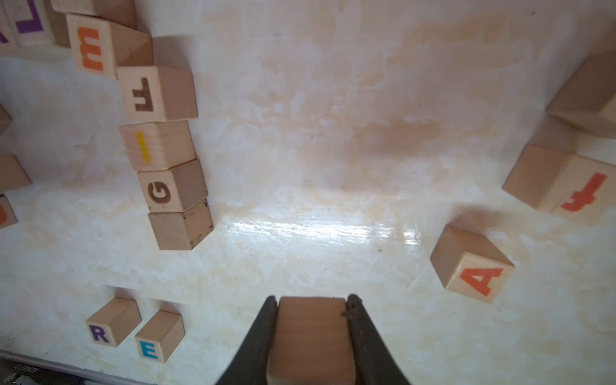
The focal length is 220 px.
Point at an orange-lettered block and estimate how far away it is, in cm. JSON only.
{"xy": [473, 269], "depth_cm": 12.9}
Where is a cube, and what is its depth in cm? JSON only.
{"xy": [157, 89], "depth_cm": 13.1}
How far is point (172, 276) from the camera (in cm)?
21.8
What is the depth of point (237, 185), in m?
0.174
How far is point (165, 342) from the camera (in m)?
0.216
